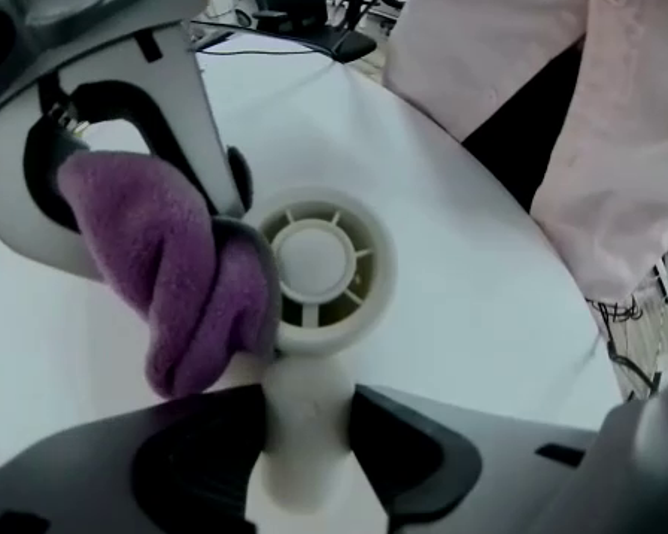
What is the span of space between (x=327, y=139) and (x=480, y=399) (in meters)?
0.214

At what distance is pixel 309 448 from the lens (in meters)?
0.075

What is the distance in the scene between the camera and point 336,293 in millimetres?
90

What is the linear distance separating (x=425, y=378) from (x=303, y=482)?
83mm

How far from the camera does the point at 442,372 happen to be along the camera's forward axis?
0.119m

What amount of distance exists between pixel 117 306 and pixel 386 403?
17.2 centimetres

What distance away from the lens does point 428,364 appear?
11.9cm

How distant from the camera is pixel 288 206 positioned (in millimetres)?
97

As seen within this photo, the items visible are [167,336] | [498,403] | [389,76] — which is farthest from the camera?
[389,76]

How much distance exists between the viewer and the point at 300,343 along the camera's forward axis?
83 mm

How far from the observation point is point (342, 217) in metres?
0.101

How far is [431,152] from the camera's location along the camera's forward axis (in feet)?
0.584

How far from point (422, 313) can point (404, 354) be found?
0.026 metres

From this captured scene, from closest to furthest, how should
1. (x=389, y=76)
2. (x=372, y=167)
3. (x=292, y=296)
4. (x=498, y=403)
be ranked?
1. (x=292, y=296)
2. (x=498, y=403)
3. (x=372, y=167)
4. (x=389, y=76)

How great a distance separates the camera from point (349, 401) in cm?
8.8

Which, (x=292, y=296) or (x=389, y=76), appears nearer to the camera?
(x=292, y=296)

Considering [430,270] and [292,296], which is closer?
[292,296]

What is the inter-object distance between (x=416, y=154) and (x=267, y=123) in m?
0.129

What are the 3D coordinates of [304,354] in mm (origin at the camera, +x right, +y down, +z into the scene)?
(-11, 36, 87)

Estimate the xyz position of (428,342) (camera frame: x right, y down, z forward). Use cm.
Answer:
(5.6, 4.3, 12.4)

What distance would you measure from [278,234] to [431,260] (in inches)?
3.96

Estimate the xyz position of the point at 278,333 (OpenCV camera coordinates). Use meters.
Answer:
(-0.022, 0.027, 0.085)
